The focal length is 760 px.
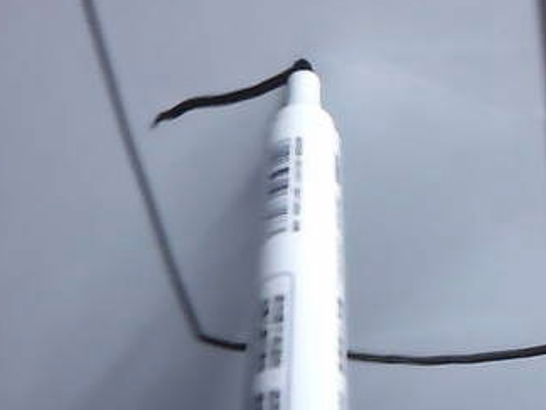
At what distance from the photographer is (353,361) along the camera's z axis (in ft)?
0.590

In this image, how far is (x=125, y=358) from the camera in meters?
0.197

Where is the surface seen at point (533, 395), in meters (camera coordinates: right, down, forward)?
(0.060, 0.044, 0.169)

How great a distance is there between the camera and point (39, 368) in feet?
0.672

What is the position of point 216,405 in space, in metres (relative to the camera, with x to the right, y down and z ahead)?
(-0.014, 0.051, 0.195)

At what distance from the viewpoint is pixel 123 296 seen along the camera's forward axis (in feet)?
0.628

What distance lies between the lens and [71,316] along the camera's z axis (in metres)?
0.197

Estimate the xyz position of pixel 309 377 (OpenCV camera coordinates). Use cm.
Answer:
(0.5, 2.3, 10.1)

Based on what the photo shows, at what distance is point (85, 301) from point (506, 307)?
10.2 cm

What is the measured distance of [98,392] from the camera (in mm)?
202

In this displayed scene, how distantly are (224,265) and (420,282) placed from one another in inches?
1.81

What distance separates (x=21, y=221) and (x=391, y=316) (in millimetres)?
91

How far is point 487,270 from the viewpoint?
163 millimetres

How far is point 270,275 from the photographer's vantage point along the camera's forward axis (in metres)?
0.117

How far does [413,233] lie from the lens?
166 millimetres
